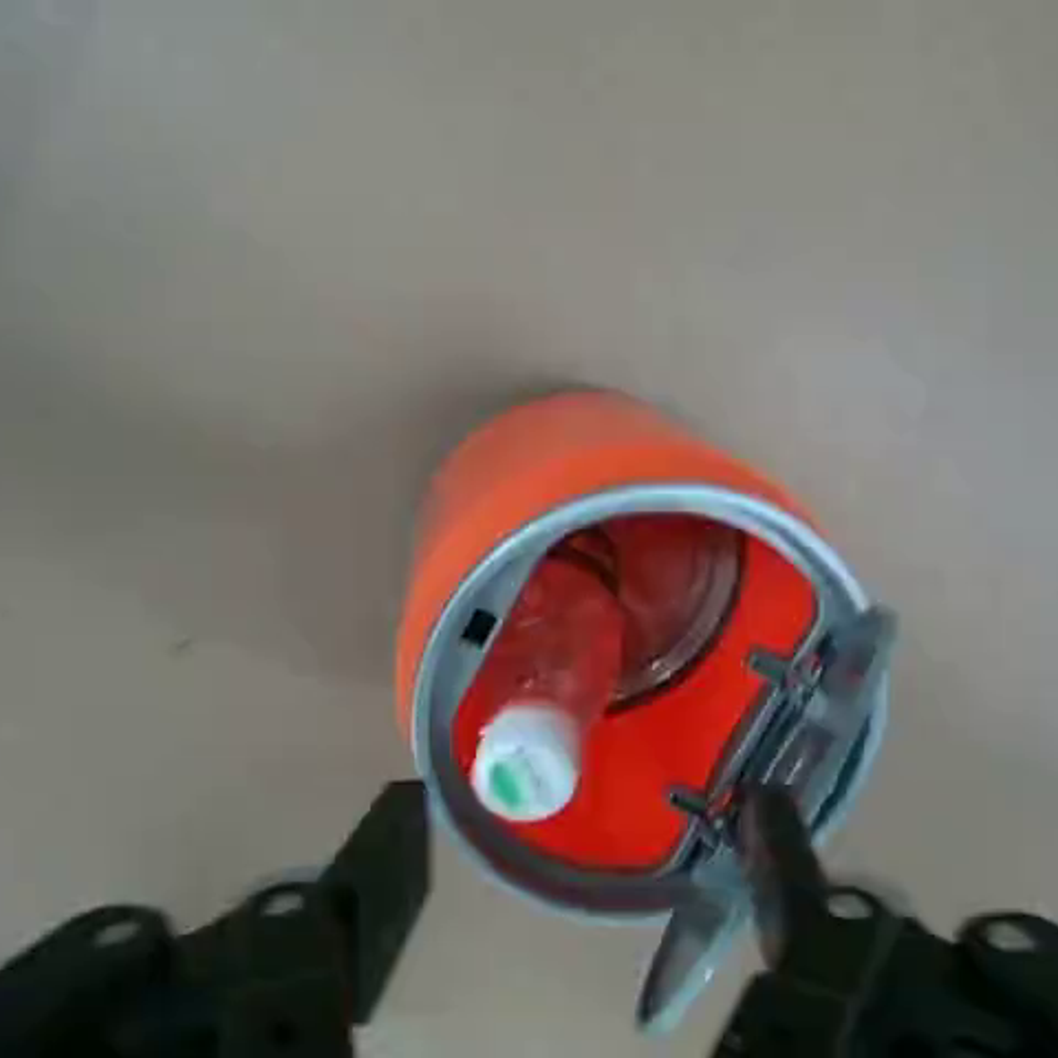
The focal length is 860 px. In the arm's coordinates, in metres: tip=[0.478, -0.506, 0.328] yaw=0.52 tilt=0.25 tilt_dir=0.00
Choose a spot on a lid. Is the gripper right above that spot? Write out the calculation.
Lid: at (525, 772)
Where the gripper would land: (502, 489)
Gap right in the image ≈ -0.006 m, ignoring height (the point only appears right of the landing spot because of the viewpoint)
Gap up in the image ≈ -0.041 m
Image right, in the arm's axes = (cos(yaw), sin(yaw)) = (cos(0.52), sin(0.52)) = (0.868, 0.497)
Image up, in the arm's axes = (-sin(yaw), cos(yaw)) = (-0.497, 0.868)
Move = gap right × image right + gap up × image up = -0.006 × (0.868, 0.497) + (-0.041) × (-0.497, 0.868) = (0.015, -0.039) m
New position = tip + move = (0.478, -0.506) + (0.015, -0.039) = (0.493, -0.545) m
Distance to move = √(0.015² + (-0.039)²) = 0.042 m
Lined up (within 0.02 m)? 0.042 ≥ 0.02, so no
